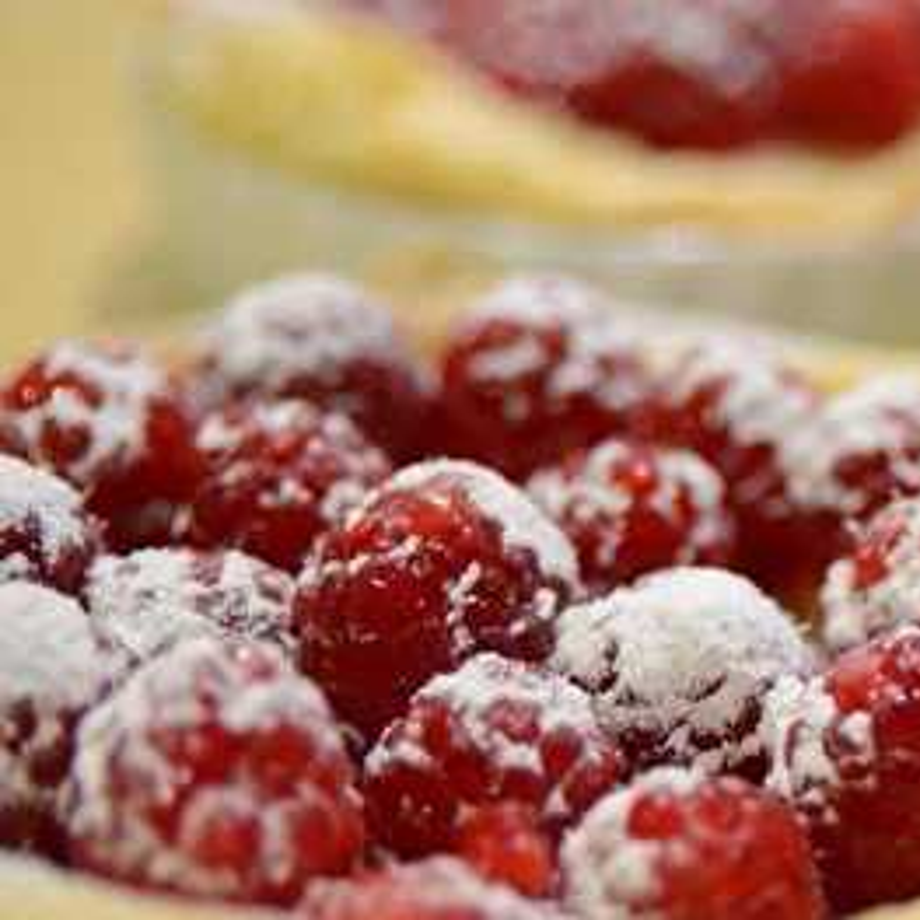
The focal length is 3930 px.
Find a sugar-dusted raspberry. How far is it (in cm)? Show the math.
Position in the image: (215, 778)
Opposite edges: (75, 760), (355, 795)
Size in the image = √((355 - 75)² + (795 - 760)²) = 282 px
Real size ≈ 1.8 cm
Distance from the camera = focal length × real size / size in the image = 3930 × 1.8 / 282 = 25.1 cm
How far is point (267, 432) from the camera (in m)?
0.304
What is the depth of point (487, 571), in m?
0.282
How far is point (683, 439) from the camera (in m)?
0.322
